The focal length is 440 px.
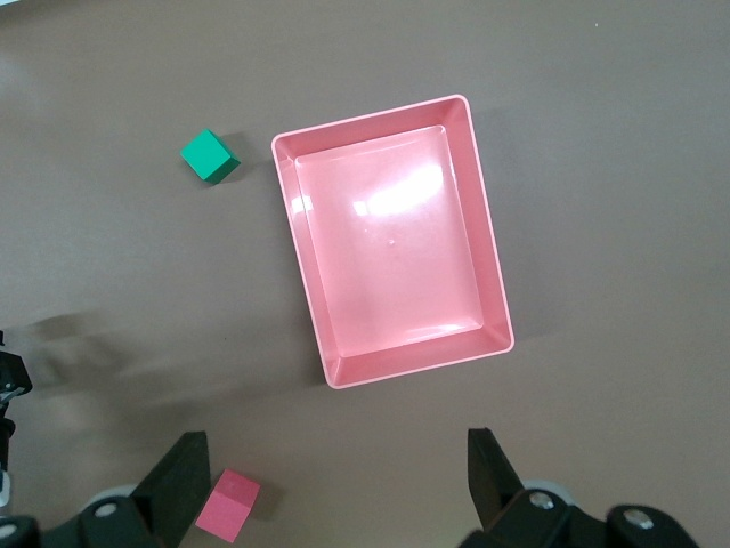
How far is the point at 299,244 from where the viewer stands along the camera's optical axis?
559 millimetres

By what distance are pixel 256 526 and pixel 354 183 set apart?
1.787ft

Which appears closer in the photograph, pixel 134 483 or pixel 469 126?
pixel 469 126

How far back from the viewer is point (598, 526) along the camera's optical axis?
0.331ft

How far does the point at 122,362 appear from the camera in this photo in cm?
65.2

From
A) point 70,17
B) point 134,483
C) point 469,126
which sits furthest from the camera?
point 134,483

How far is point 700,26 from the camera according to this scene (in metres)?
0.604

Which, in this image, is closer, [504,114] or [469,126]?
[469,126]

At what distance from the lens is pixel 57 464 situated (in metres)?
0.667

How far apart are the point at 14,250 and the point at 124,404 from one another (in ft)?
0.902

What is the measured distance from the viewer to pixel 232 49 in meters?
0.608

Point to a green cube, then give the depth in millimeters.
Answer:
[211, 156], 576 millimeters

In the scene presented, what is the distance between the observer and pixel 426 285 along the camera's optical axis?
639mm

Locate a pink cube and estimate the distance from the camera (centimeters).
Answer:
(228, 506), 60.5 centimeters

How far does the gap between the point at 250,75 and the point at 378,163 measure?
0.707 feet

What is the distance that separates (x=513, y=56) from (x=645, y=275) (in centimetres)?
36.7

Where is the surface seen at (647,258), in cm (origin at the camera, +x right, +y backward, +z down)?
(40.7, -63.7, -2.5)

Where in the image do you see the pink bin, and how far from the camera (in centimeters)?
(487, 235), 54.5 centimeters

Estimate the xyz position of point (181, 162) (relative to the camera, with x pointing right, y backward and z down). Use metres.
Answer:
(-0.264, -0.623, -0.161)

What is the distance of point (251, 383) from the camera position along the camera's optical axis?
0.656m
